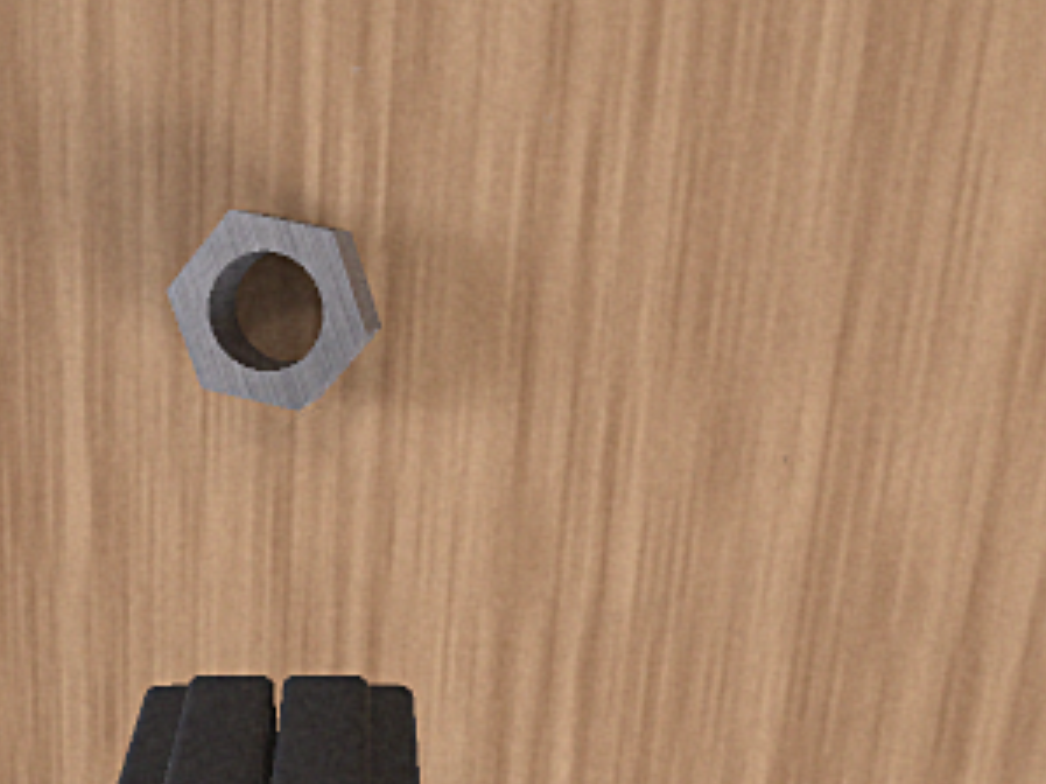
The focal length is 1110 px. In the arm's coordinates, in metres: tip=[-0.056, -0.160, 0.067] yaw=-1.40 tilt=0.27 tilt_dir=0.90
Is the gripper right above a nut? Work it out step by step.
Nut: pixel (222, 327)
Spot straight below the gripper: (355, 620)
Error right in the picture ≈ -0.018 m
Error up in the picture ≈ 0.047 m
Picture right, in the arm's axes = (cos(yaw), sin(yaw)) = (cos(-1.40), sin(-1.40)) = (0.170, -0.985)
Picture up, in the arm's axes = (-sin(yaw), cos(yaw)) = (0.985, 0.170)
Move = error right × picture right + error up × picture up = -0.018 × (0.170, -0.985) + 0.047 × (0.985, 0.170) = (0.043, 0.026) m
Target = tip + move = (-0.056, -0.160) + (0.043, 0.026) = (-0.013, -0.134) m
Distance to move = √(0.043² + 0.026²) = 0.050 m
Lined up (within 0.02 m)? 0.050 ≥ 0.02, so no
